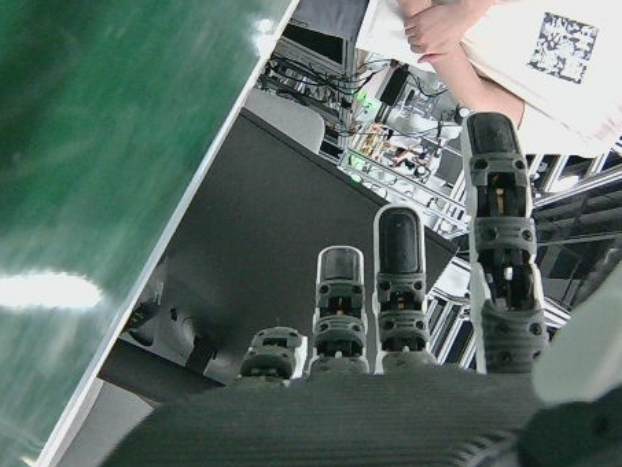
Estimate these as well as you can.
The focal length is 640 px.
**Question:** Check which of point [50, 151] and point [258, 286] is farther from the camera. Format: JSON
**Answer:** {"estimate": "point [258, 286]"}

**Question:** Relative to the camera, is point [10, 41] nearer than point [192, 379]? Format: JSON
**Answer:** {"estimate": true}

**Question:** what depth is point [382, 375] at
Answer in mm. A rough figure will do. Format: JSON
**Answer:** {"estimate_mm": 107}

**Question:** Does point [137, 372] lie beyond 900mm of the camera? Format: JSON
**Answer:** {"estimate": false}

**Question:** How far away does point [117, 219] sit from the point where this was shot? Answer in mm. A rough figure will do. Format: JSON
**Answer:** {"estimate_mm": 187}

